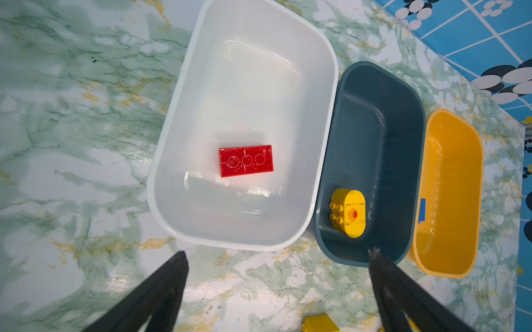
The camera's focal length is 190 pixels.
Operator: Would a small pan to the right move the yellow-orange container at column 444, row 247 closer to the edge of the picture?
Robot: no
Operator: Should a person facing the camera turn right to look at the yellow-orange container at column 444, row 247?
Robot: no
